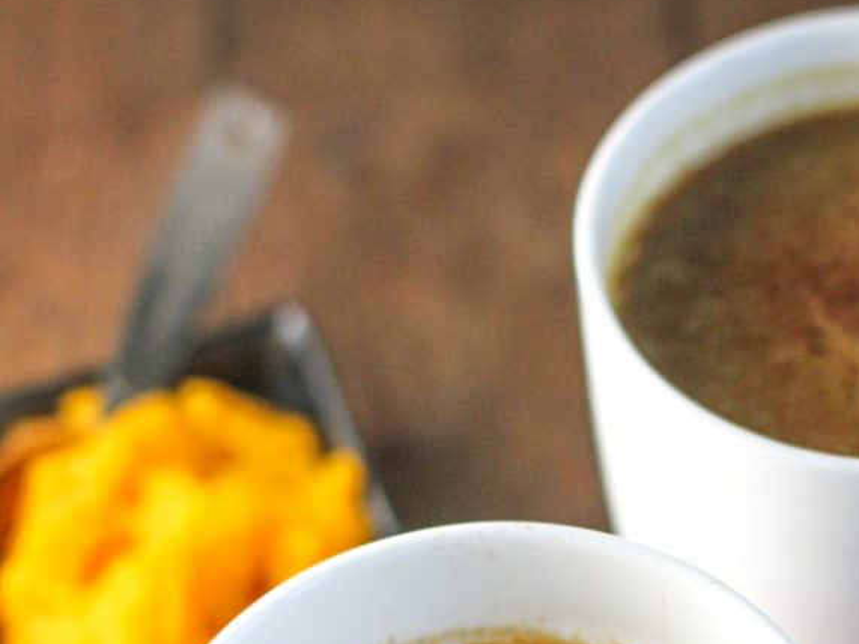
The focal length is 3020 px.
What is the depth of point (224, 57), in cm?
60.5
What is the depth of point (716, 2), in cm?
60.3
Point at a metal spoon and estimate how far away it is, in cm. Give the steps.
Location: (196, 238)
Edges: (110, 410), (254, 95)
Apparent size = sqrt((254 - 110)^2 + (410 - 95)^2) = 346 px
Real size: about 6.1 cm
Depth = focal length * real size / apparent size = 3020 * 6.1 / 346 = 53.2 cm
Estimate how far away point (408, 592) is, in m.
0.393
